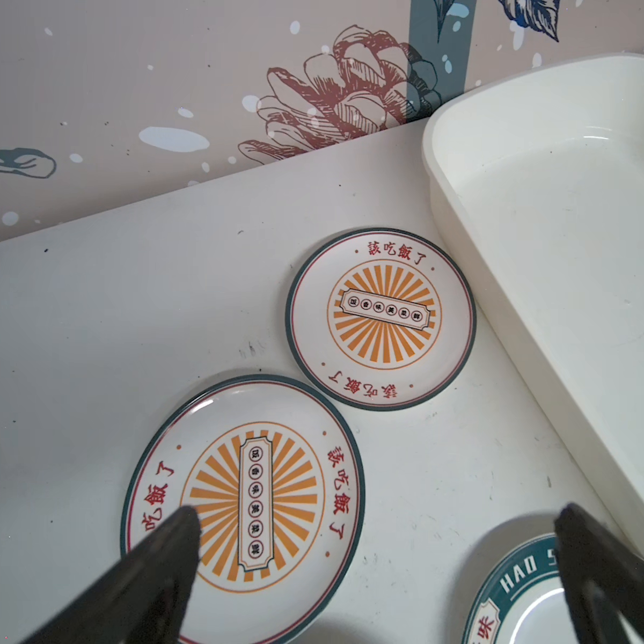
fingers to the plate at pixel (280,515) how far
22.6cm away.

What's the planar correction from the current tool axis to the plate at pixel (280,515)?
It's 7.3cm to the left and 17.1cm down.

